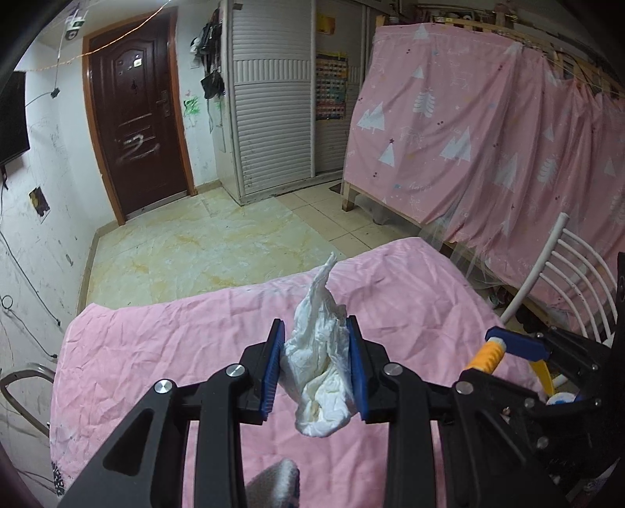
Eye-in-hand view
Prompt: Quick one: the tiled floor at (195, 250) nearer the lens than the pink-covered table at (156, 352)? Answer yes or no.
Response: No.

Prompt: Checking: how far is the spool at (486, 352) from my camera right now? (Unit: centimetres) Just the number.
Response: 13.1

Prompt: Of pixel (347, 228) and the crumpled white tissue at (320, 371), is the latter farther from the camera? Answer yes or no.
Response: No.

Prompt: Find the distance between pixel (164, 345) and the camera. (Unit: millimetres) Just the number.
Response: 212

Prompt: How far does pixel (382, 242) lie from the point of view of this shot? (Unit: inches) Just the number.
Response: 63.7

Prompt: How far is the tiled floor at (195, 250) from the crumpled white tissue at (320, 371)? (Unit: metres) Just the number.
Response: 1.666

